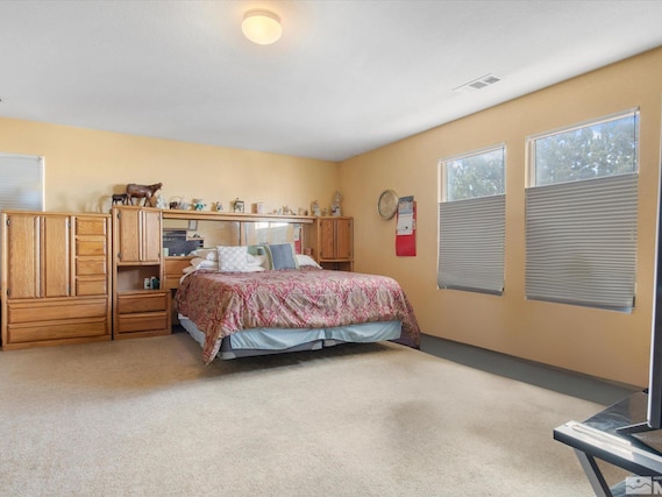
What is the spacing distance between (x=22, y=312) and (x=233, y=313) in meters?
2.67

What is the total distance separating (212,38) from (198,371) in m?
2.70

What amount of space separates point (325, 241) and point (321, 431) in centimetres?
402

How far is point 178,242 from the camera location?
513 cm

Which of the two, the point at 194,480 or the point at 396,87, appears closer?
the point at 194,480

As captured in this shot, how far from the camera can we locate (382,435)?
2.18 meters

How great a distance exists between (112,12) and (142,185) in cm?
283

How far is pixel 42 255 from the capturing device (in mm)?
4071

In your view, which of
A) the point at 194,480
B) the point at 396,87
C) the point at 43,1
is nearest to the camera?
the point at 194,480

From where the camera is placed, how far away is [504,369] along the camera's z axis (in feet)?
11.3

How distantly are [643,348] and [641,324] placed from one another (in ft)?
0.60

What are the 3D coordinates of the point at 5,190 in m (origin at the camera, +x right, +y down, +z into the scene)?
(-3.82, -0.68, 4.30)

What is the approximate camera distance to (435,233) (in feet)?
15.4

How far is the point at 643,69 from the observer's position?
2.90 meters

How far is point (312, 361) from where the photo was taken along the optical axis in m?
3.64

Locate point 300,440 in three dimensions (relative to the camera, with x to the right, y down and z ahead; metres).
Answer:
(-0.17, 1.10, 2.13)

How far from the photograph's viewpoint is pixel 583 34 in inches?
103

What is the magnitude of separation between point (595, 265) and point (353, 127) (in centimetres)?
298

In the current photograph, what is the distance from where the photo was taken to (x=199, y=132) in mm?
4815

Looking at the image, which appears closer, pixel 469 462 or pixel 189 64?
pixel 469 462

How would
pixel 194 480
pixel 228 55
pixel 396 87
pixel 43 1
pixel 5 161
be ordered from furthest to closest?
pixel 5 161
pixel 396 87
pixel 228 55
pixel 43 1
pixel 194 480

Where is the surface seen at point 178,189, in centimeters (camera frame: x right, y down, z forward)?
(-215, -84, 520)

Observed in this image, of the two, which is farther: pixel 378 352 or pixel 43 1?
pixel 378 352
